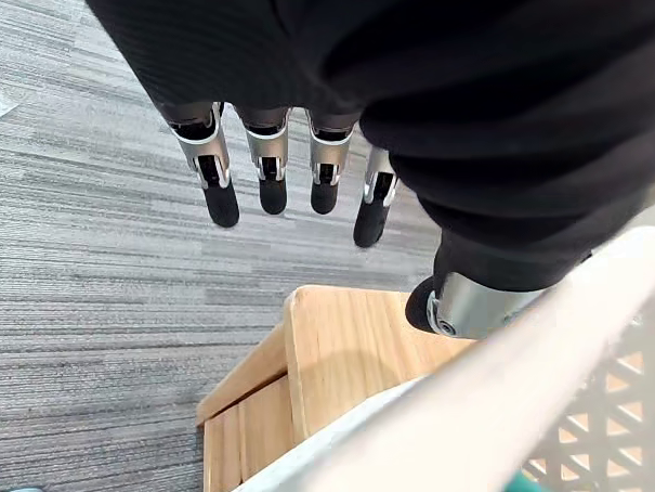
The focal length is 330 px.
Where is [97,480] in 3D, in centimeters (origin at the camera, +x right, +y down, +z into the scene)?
(-33.4, 34.1, 48.4)

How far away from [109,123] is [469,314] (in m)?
0.97

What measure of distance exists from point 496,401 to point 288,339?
18.4 centimetres

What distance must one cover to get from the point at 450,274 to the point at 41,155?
2.937ft

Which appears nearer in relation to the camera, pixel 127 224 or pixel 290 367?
pixel 290 367

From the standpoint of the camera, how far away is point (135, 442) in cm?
52.5

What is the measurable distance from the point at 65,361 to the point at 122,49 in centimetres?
63.9

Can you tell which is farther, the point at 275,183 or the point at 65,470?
the point at 65,470

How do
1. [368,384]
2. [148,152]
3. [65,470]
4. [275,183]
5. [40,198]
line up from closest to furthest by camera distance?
[275,183]
[368,384]
[65,470]
[40,198]
[148,152]

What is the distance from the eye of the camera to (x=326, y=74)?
6.1 cm

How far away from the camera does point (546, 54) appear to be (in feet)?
0.13

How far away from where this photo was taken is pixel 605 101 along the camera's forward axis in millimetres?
41

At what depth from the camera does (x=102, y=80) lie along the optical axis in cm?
87.2

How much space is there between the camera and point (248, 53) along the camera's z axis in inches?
2.58

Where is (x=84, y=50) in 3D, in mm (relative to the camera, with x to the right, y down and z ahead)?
(-642, -517, 899)

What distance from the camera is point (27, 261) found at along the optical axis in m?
0.59

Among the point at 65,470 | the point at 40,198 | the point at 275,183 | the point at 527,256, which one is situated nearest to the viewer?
the point at 527,256

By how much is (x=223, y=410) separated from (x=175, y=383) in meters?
0.21

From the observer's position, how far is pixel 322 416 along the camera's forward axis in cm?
20.9

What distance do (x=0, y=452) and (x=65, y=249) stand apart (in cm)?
32.7

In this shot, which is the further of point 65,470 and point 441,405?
point 65,470

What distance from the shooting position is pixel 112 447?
0.51 meters

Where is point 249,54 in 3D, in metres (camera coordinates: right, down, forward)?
(-0.015, -0.037, 0.066)
